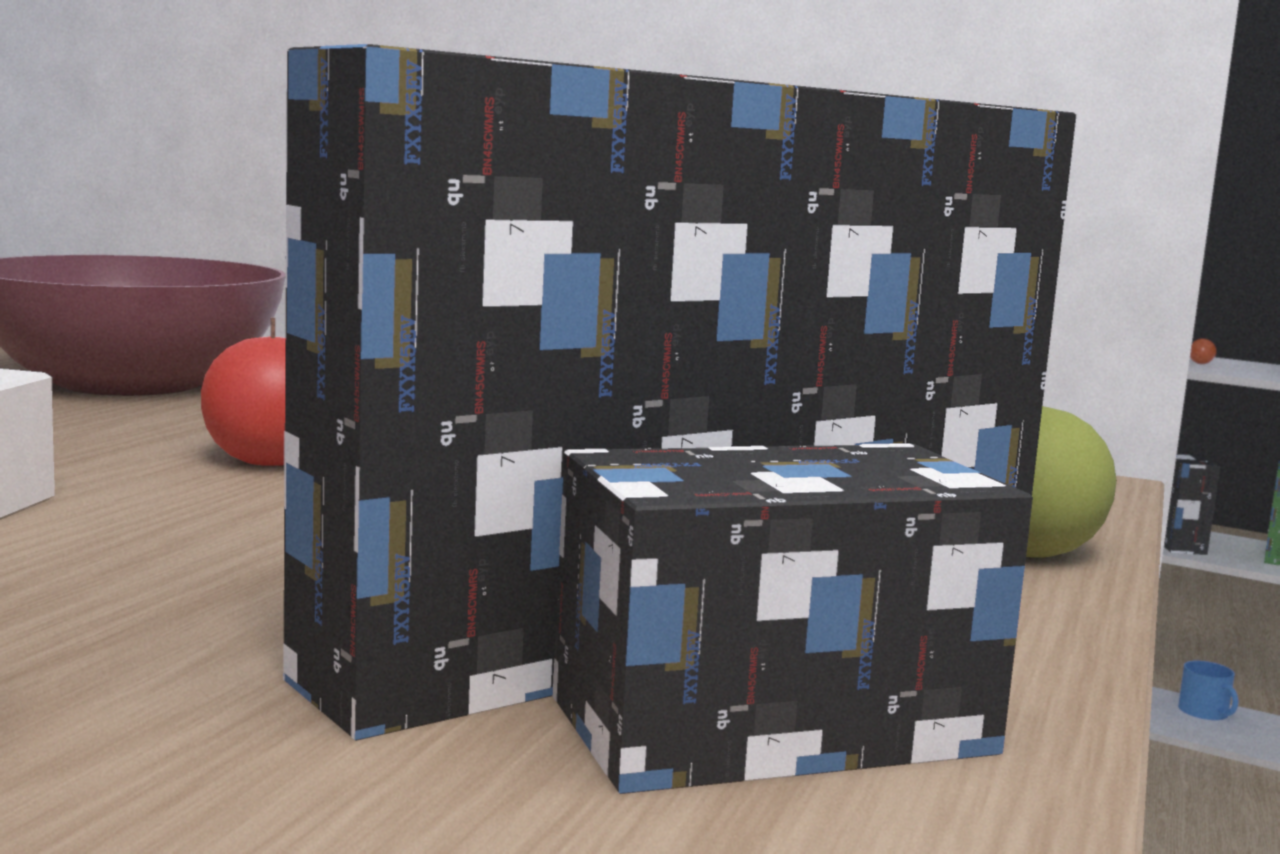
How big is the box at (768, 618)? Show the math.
Physical size ≈ 13.4 cm
Endpoints: (556, 622), (1018, 614)
Size in the image = √((1018 - 556)² + (622 - 614)²) = 462 px
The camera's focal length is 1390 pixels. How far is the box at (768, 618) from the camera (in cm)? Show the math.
Depth = focal length · physical size / size in the image = 1390 · 13.4 / 462 = 40.3 cm
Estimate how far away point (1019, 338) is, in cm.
53.3
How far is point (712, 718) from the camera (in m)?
0.372
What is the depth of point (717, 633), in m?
0.367
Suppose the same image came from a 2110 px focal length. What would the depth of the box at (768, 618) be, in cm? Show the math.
Depth = focal length · physical size / size in the image = 2110 · 13.4 / 462 = 61.2 cm
